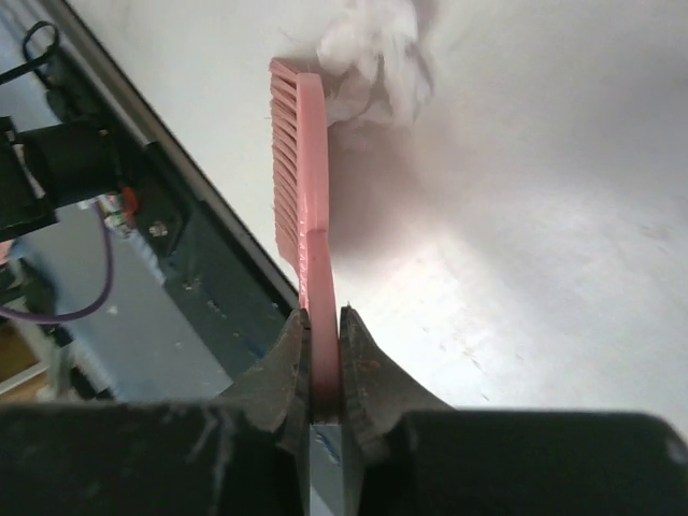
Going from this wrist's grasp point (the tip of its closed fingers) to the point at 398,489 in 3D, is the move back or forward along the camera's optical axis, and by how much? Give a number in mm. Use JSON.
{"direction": "back", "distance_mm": 115}

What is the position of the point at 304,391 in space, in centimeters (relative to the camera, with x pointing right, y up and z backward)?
(-0.7, -2.4, -8.1)

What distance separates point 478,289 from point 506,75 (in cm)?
9.7

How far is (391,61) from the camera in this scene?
0.206 metres

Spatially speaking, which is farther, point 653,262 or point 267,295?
point 267,295

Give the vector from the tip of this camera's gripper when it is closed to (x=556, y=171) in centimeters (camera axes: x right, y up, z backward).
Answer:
(8.7, 5.3, -3.3)

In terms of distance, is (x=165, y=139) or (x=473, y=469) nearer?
(x=473, y=469)

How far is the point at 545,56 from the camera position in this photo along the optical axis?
0.552ft

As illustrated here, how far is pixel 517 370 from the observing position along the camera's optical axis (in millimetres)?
230

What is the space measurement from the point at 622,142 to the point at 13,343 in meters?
2.908

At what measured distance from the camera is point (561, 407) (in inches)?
8.78

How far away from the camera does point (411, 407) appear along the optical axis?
7.2 centimetres

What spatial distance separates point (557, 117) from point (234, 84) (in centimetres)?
18.0

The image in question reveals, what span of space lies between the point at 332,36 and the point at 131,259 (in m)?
0.341

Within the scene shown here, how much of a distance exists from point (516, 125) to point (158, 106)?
0.253 metres

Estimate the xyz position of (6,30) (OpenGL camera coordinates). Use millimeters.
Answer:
(-320, 216, -431)

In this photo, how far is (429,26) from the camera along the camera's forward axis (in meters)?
0.189

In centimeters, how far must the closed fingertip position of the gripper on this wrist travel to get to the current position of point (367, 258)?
11.6

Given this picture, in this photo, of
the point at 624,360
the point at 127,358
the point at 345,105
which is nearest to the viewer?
the point at 624,360

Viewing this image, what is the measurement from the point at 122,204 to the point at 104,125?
69mm

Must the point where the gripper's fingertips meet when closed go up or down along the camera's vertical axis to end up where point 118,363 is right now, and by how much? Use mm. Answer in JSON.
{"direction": "down", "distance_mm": 129}

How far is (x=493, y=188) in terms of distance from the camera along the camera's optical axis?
0.200 metres

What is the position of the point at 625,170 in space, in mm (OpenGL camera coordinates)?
(100, 31, -167)

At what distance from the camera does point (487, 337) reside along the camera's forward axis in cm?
23.3

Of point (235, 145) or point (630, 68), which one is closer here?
point (630, 68)

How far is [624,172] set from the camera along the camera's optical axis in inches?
6.62

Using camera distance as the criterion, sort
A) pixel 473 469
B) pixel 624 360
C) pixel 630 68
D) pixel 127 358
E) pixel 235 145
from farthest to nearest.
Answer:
pixel 127 358
pixel 235 145
pixel 624 360
pixel 630 68
pixel 473 469
